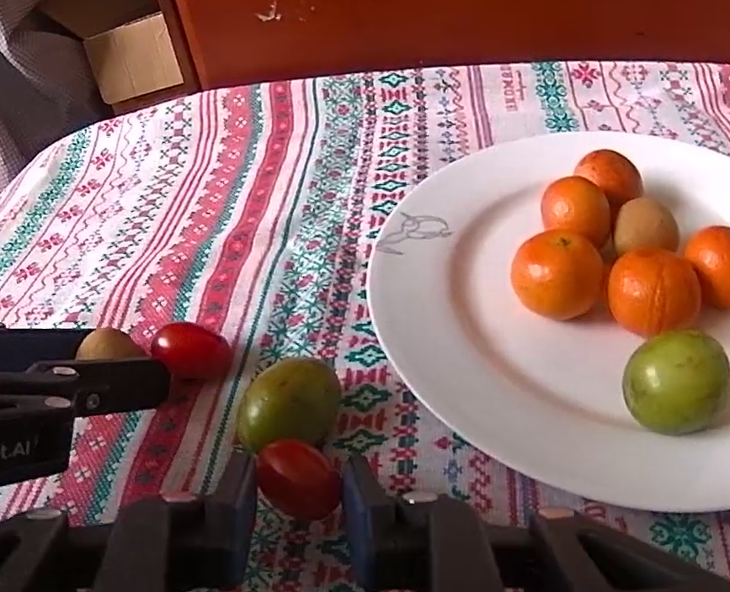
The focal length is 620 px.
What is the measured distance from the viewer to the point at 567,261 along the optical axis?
0.20m

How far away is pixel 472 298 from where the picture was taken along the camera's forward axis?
0.23 m

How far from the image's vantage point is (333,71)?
383 millimetres

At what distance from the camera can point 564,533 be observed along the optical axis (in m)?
0.08

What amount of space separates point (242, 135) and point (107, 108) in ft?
0.90

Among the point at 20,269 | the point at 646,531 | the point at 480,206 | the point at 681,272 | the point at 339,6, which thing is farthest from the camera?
the point at 339,6

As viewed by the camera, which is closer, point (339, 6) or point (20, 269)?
point (20, 269)

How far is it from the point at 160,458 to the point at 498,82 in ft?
0.93

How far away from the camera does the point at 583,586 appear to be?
6.8 centimetres

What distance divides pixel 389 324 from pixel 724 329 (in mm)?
121

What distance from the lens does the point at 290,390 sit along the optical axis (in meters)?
0.18

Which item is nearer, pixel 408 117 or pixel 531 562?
pixel 531 562

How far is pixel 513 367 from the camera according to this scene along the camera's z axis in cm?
19.9

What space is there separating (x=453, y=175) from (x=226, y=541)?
0.22 metres

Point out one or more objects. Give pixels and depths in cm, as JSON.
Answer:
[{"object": "loose green fruit", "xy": [290, 402], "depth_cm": 18.2}, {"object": "cherry tomato", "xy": [188, 350], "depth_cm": 21.4}, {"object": "white plate", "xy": [439, 346], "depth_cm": 20.3}]

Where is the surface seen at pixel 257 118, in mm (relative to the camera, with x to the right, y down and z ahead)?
(-65, -111, 376)

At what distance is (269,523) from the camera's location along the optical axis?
0.565ft

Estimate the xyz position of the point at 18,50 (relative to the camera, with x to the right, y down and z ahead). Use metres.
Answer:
(-0.299, -0.223, 0.462)
